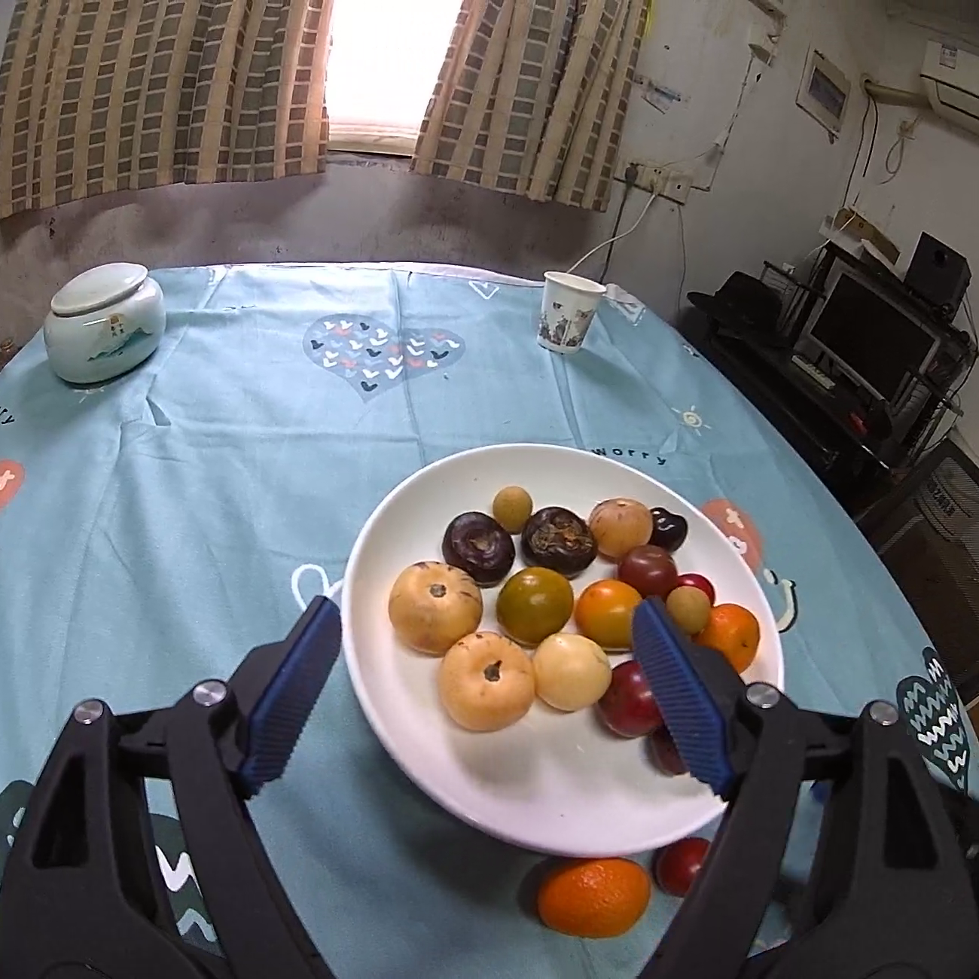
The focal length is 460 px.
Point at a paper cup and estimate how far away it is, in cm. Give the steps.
Location: (568, 312)
Opposite edges: (541, 306), (591, 321)
Apparent size = √((591 - 541)² + (321 - 306)²) = 52 px
True size ≈ 5.8 cm
Distance from the camera = focal length · true size / apparent size = 460 · 5.8 / 52 = 51.3 cm
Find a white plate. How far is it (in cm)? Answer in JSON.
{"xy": [409, 723], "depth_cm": 18.3}
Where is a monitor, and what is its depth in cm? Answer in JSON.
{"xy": [870, 339], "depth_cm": 101.1}
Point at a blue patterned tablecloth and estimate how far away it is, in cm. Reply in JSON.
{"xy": [221, 468], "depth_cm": 28.3}
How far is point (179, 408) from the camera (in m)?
0.314
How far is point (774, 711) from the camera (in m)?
0.064
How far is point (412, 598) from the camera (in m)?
0.207
